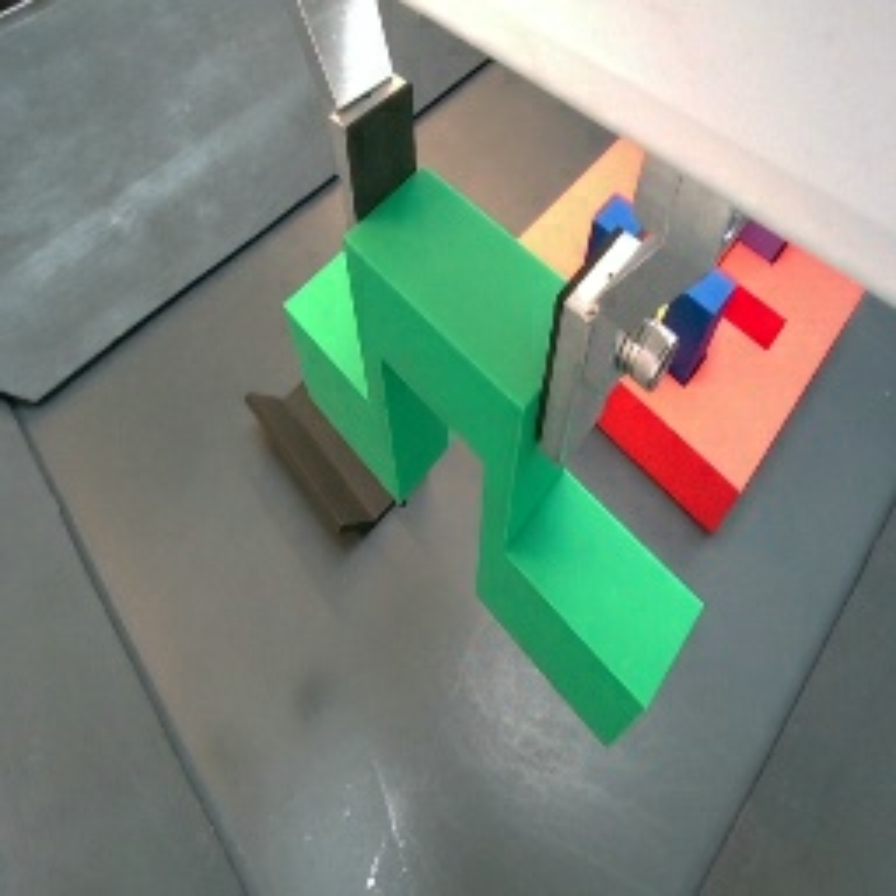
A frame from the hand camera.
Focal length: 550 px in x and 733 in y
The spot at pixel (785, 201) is 34 centimetres above the tabletop.
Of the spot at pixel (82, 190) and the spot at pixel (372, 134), the spot at pixel (372, 134) is higher.
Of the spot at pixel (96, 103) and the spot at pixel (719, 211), the spot at pixel (96, 103) is lower.
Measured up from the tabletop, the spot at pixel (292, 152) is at 3 centimetres.
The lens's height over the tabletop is 38 centimetres.
